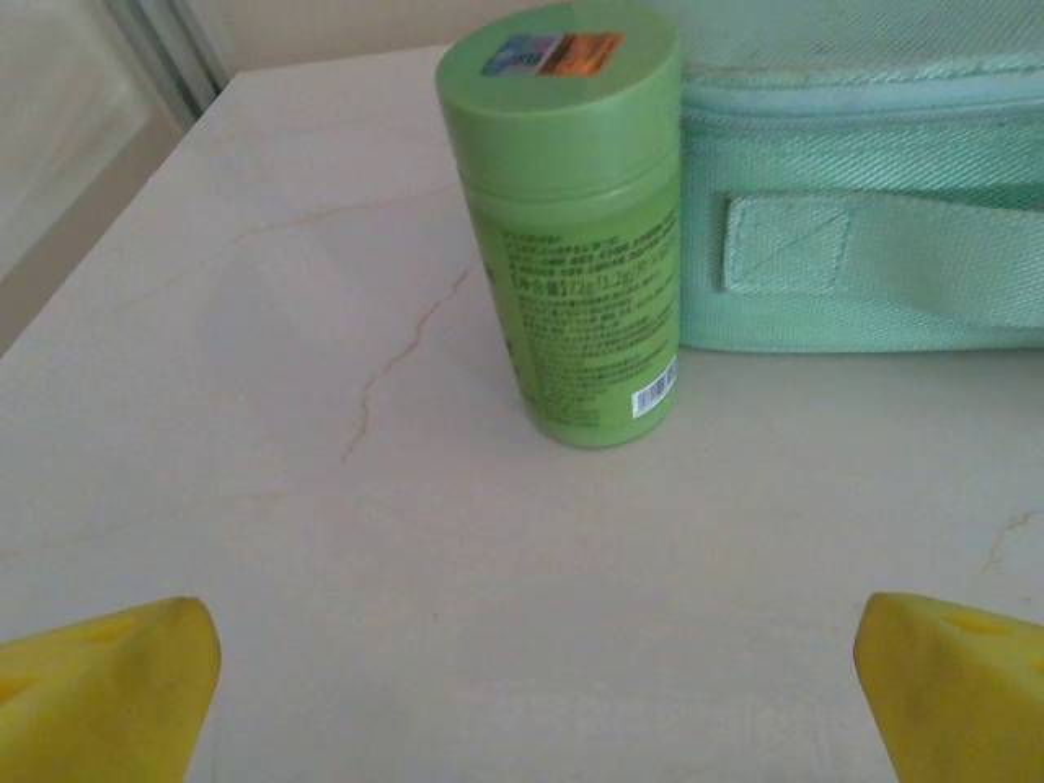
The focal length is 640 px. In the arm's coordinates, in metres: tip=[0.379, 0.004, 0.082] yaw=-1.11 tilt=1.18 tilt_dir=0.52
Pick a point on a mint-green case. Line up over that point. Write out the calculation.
Mint-green case: pixel (863, 212)
Where the gripper would land: (578, 743)
Gap right in the picture ≈ 0.081 m
Gap up in the picture ≈ 0.097 m
Picture right, in the arm's axes = (cos(yaw), sin(yaw)) = (cos(-1.11), sin(-1.11)) = (0.445, -0.896)
Picture up, in the arm's axes = (-sin(yaw), cos(yaw)) = (0.896, 0.445)
Move = gap right * picture right + gap up * picture up = 0.081 * (0.445, -0.896) + 0.097 * (0.896, 0.445) = (0.123, -0.029) m
Target = tip + move = (0.379, 0.004) + (0.123, -0.029) = (0.502, -0.025) m
Distance to move = sqrt(0.123^2 + (-0.029)^2) = 0.126 m
Lined up to begin with (within 0.02 m)? 0.126 >= 0.02, so no
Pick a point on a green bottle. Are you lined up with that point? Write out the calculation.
Green bottle: pixel (571, 229)
Where the gripper would land: (578, 743)
Gap right in the picture ≈ 0.011 m
Gap up in the picture ≈ 0.075 m
Picture right, in the arm's axes = (cos(yaw), sin(yaw)) = (cos(-1.11), sin(-1.11)) = (0.445, -0.896)
Picture up, in the arm's axes = (-sin(yaw), cos(yaw)) = (0.896, 0.445)
Move = gap right * picture right + gap up * picture up = 0.011 * (0.445, -0.896) + 0.075 * (0.896, 0.445) = (0.072, 0.024) m
Target = tip + move = (0.379, 0.004) + (0.072, 0.024) = (0.451, 0.028) m
Distance to move = sqrt(0.072^2 + 0.024^2) = 0.076 m
Lined up (within 0.02 m)? 0.076 >= 0.02, so no
